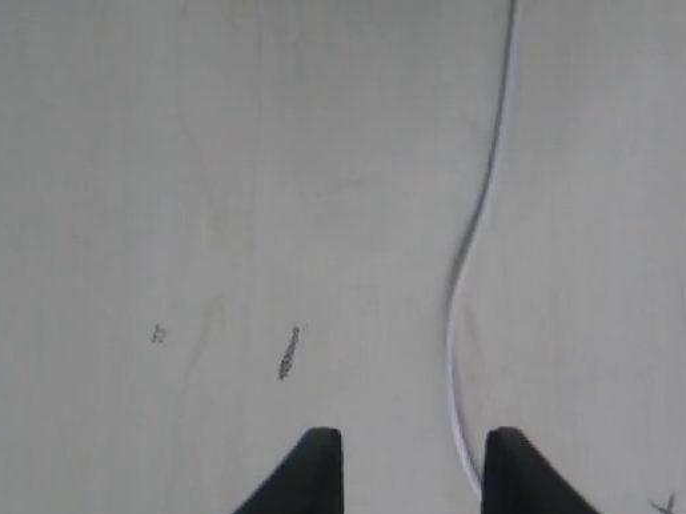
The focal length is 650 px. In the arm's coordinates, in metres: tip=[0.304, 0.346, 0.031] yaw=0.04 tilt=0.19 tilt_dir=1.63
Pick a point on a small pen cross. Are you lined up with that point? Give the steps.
Small pen cross: pixel (666, 513)
Where the gripper would land: (414, 385)
Offset right in the picture ~ 0.070 m
Offset up in the picture ~ -0.035 m
Picture right, in the arm's axes = (cos(yaw), sin(yaw)) = (cos(0.04), sin(0.04)) = (0.999, 0.040)
Picture up, in the arm's axes = (-sin(yaw), cos(yaw)) = (-0.040, 0.999)
Move = offset right * picture right + offset up * picture up = 0.070 * (0.999, 0.040) + (-0.035) * (-0.040, 0.999) = (0.071, -0.032) m
Target = tip + move = (0.304, 0.346) + (0.071, -0.032) = (0.375, 0.314) m
Length of the move = sqrt(0.071**2 + (-0.032)**2) = 0.078 m
Lined up (within 0.02 m)? 0.078 >= 0.02, so no
